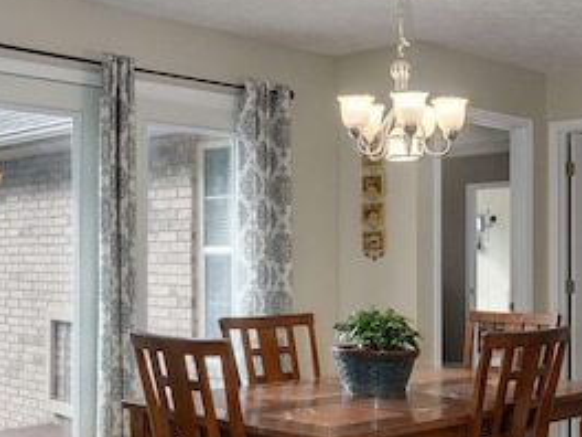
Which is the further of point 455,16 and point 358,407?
point 455,16

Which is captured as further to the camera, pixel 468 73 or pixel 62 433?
pixel 468 73

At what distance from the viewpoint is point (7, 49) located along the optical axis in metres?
4.26

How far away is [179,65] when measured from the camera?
4.83 metres

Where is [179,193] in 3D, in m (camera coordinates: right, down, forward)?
(-0.57, -0.13, 4.95)

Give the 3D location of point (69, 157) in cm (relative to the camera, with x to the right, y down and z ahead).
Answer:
(-102, -28, 451)

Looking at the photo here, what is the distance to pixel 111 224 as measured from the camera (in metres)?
4.41

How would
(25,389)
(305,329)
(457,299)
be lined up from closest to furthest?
(25,389) < (305,329) < (457,299)

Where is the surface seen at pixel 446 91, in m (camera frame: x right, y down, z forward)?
(0.88, -0.71, 5.17)

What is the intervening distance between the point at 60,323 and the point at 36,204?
561 mm

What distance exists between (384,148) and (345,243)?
208 centimetres

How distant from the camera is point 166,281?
4876 millimetres

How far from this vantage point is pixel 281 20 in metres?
4.73

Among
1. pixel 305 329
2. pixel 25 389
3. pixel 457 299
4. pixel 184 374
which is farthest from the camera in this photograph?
pixel 457 299

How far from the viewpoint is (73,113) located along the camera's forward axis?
4.50 m

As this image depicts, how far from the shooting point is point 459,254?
845 cm

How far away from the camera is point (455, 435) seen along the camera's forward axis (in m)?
2.70

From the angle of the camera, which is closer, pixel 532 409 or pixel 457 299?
pixel 532 409

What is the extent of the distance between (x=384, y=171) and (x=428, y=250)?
520 millimetres

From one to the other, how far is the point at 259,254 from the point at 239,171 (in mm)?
462

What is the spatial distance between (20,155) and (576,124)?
3.28m

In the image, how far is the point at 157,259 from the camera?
4.83m

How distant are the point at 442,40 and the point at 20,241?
2.40 m
